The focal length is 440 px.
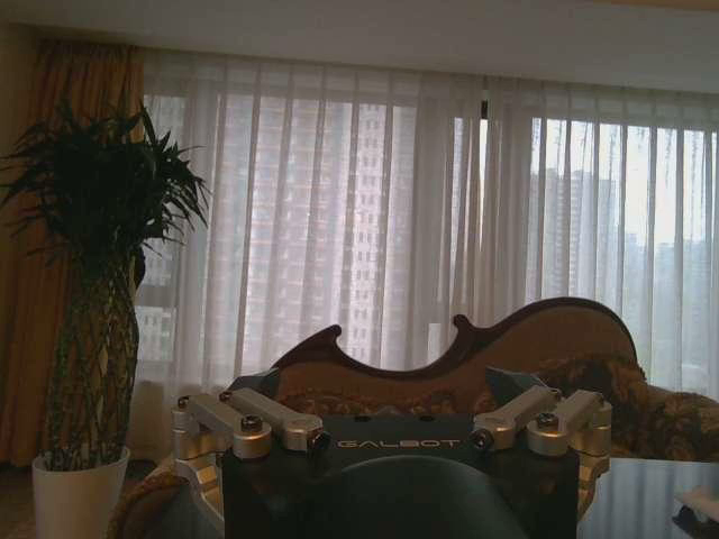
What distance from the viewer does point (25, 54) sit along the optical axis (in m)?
2.30

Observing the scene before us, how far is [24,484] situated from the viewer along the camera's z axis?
220.6 cm

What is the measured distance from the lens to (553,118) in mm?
2689

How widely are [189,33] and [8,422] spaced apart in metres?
2.22

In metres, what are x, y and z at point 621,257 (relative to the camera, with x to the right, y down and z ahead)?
(1.562, -0.097, 2.654)

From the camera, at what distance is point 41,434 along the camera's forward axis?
7.494ft

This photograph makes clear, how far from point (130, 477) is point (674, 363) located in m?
3.11

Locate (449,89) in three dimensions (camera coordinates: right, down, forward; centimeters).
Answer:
(52.2, -110.4, 264.0)

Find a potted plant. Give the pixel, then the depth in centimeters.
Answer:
[96, 338], 175.9 centimeters

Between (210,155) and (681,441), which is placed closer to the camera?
(681,441)

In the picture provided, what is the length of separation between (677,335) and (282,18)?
280.4 centimetres

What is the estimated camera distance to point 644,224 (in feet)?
8.76

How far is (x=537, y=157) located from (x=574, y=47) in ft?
2.25

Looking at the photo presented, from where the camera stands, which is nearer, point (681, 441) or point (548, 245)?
point (681, 441)

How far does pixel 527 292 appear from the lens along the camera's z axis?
2622 mm

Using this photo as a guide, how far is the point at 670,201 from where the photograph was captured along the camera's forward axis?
2.69m

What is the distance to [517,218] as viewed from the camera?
2.65 metres
